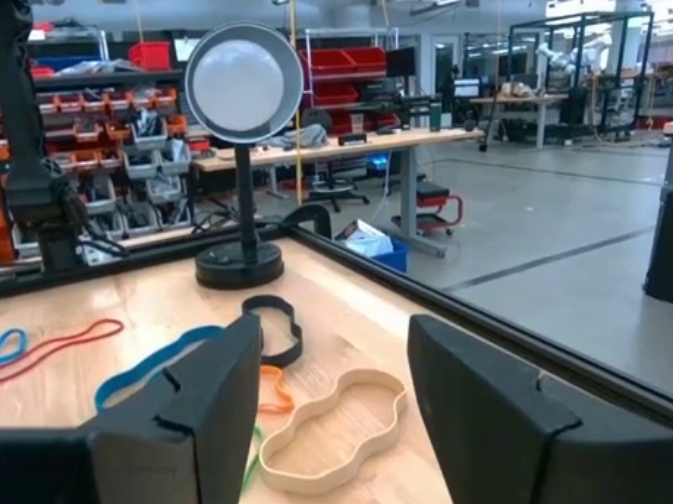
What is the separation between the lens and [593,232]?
3219mm

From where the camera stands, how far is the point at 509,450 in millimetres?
70

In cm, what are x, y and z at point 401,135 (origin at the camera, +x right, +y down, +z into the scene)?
(37.9, -69.7, 290.5)

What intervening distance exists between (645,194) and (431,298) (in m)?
4.178

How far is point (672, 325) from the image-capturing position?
2.068m

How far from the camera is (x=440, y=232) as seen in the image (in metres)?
3.388

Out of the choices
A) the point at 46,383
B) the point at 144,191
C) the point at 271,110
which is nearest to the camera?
the point at 46,383

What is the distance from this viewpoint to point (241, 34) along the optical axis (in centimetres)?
47.1

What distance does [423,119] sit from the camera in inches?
134.14

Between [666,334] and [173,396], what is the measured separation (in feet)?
7.747

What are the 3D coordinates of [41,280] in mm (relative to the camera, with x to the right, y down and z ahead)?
(-422, 41, 643)

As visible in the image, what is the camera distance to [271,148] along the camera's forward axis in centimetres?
257.3

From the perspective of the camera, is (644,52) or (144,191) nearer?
(144,191)

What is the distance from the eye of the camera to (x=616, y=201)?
3862 mm

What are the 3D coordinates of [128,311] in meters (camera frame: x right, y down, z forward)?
(-0.258, 0.074, 0.567)

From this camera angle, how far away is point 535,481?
0.065m

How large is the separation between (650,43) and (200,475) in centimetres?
634.9

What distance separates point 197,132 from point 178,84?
0.316 metres

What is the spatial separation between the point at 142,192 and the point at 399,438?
2162 millimetres

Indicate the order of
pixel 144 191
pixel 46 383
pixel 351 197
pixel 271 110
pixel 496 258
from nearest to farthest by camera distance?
1. pixel 46 383
2. pixel 271 110
3. pixel 144 191
4. pixel 496 258
5. pixel 351 197

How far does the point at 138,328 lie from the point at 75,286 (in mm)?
206

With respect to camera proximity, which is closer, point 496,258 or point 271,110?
point 271,110

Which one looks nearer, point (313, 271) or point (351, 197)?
point (313, 271)
